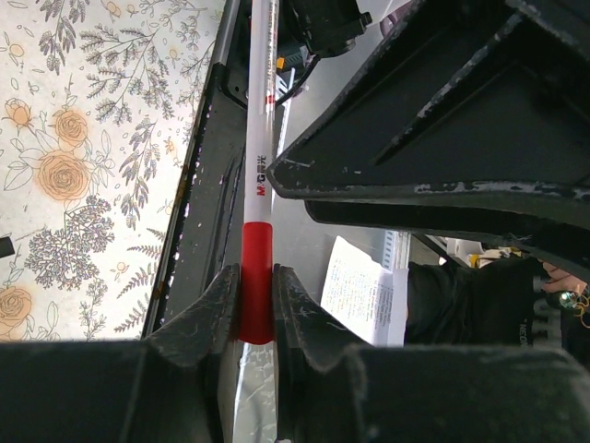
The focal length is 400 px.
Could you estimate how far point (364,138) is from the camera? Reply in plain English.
Seen from the camera, point (364,138) lies at a depth of 4.7 in.
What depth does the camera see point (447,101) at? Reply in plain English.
From the viewpoint of this photo, point (447,101) is 4.2 in away.
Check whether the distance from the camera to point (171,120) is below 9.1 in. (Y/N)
N
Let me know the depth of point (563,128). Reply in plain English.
Point (563,128) has a depth from the camera of 3.9 in.
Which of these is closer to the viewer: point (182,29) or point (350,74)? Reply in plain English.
Of point (182,29) and point (350,74), the shallower in depth is point (182,29).
